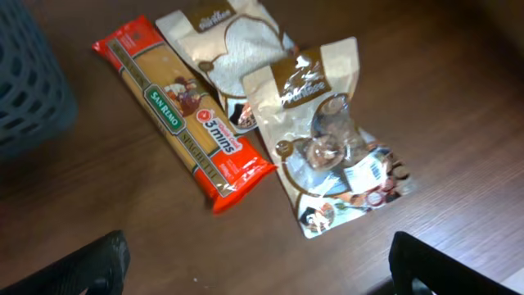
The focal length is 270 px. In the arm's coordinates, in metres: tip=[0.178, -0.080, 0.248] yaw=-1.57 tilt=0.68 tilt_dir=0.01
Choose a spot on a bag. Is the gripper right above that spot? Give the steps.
Bag: pixel (342, 174)
Going straight down, the gripper lands at: (261, 223)
Error right in the picture ≈ 0.107 m
Error up in the picture ≈ 0.063 m
Picture right, in the arm's axes = (cos(yaw), sin(yaw)) = (cos(-1.57), sin(-1.57)) = (0.001, -1.000)
Picture up, in the arm's axes = (-sin(yaw), cos(yaw)) = (1.000, 0.001)
Move = error right · picture right + error up · picture up = 0.107 · (0.001, -1.000) + 0.063 · (1.000, 0.001) = (0.063, -0.107) m
Target = tip + move = (0.178, -0.080) + (0.063, -0.107) = (0.241, -0.187) m
Distance to move = √(0.063² + (-0.107)²) = 0.124 m
Lined up (within 0.02 m)? 0.124 ≥ 0.02, so no
